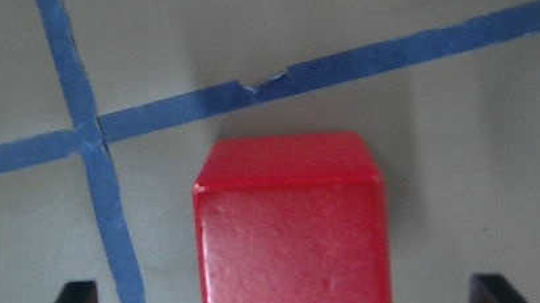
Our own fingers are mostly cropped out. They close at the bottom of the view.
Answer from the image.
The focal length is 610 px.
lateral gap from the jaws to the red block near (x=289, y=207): 0.2 cm right.
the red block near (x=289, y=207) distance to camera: 15.6 cm.
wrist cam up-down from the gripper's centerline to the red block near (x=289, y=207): 2.4 cm up.
